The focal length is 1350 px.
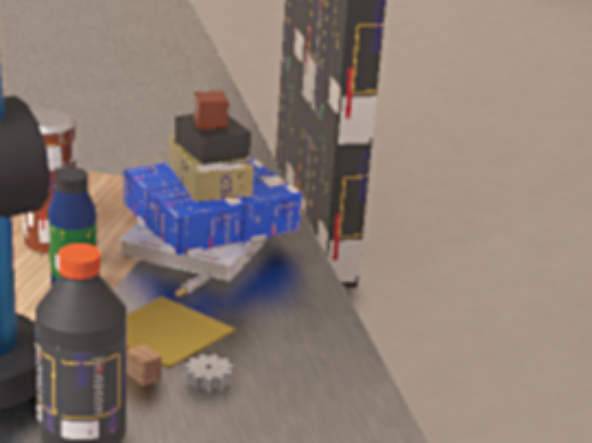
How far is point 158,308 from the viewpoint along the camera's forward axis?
3.992 feet

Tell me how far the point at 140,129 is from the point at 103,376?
2.200 feet

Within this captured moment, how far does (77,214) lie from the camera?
120.4 centimetres

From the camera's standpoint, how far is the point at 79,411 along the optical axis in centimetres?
99.1

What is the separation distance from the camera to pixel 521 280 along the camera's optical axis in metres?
2.67

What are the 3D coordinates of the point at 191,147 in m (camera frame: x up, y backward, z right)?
(0.072, -1.314, -0.102)

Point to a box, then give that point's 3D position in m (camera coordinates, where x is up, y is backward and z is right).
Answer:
(212, 140), at (0.077, -1.290, -0.079)

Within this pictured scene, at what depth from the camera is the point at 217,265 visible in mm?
1281

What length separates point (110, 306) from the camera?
38.51 inches

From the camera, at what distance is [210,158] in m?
1.30

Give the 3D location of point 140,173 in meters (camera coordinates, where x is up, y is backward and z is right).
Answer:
(0.048, -1.354, -0.156)

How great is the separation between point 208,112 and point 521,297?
1.42m

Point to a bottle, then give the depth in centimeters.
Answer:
(70, 214), 120.3 centimeters

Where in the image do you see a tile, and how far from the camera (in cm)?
[173,330], 118.3 cm

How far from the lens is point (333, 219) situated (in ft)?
8.27
